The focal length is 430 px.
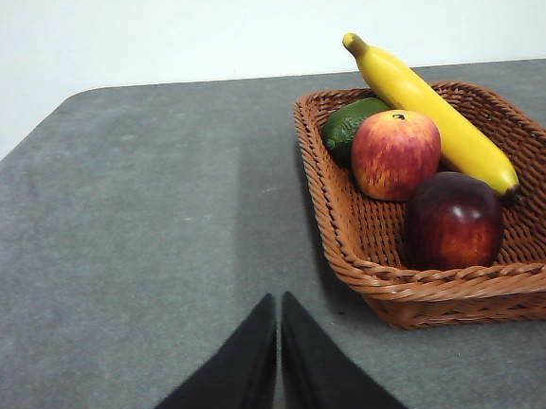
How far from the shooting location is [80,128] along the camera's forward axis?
56.1cm

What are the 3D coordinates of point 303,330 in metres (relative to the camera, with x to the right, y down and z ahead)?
(0.007, 0.029, 0.097)

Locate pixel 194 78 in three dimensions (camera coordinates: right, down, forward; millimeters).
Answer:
(-128, -207, 706)

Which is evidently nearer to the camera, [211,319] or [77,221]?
[211,319]

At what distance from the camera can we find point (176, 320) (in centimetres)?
27.5

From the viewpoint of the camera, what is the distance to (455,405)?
0.22 meters

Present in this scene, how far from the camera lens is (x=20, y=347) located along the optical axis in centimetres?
26.3

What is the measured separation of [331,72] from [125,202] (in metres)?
0.45

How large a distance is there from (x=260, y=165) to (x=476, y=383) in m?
0.29

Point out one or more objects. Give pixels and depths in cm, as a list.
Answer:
- green fruit (350,127): 38.5 cm

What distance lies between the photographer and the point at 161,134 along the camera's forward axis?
0.53 meters

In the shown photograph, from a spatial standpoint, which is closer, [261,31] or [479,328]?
[479,328]

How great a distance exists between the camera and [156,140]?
515 millimetres

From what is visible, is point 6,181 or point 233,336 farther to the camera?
point 6,181

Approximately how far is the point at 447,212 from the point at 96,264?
250 millimetres

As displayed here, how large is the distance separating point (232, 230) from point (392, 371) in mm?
169

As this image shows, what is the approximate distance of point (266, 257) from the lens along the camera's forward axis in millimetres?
323

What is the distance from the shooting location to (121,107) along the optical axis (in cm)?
62.3
